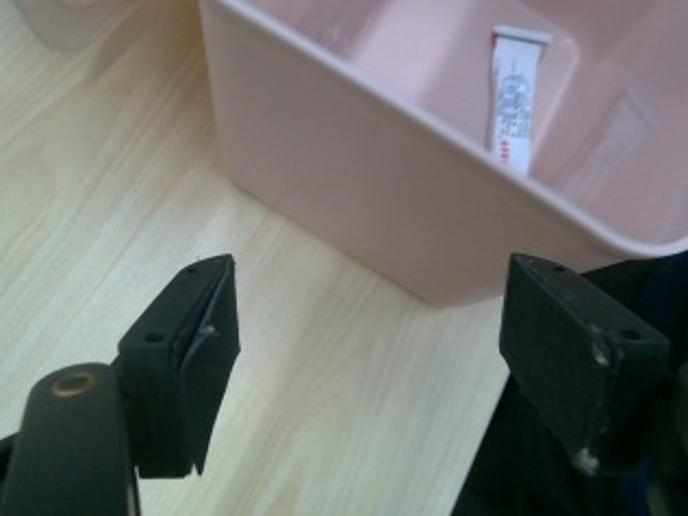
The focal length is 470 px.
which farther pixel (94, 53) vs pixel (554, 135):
pixel (554, 135)
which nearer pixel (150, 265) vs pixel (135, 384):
pixel (135, 384)
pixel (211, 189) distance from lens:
0.23 m
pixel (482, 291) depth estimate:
0.19 m
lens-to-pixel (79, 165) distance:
0.22 m
